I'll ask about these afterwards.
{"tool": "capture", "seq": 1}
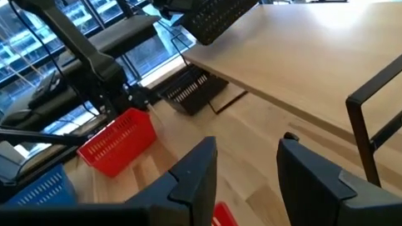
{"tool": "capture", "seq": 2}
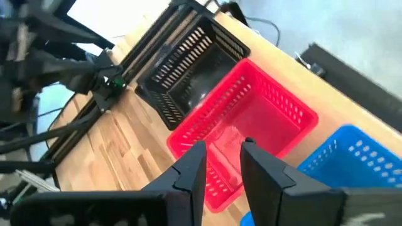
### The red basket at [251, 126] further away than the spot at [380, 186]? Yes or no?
Yes.

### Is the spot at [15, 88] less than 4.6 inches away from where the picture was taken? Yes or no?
No.

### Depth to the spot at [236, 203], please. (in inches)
16.5 inches.

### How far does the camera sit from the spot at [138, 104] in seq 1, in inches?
30.2 inches.

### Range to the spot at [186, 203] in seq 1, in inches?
2.3 inches.

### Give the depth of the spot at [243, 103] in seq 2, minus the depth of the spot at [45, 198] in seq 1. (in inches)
-11.7 inches.

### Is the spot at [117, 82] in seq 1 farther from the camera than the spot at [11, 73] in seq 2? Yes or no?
Yes.

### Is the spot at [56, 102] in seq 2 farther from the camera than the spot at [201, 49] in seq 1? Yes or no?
Yes.

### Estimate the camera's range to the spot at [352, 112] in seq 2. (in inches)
9.6 inches.

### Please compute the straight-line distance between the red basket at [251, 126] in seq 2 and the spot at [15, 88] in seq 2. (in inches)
11.7 inches.

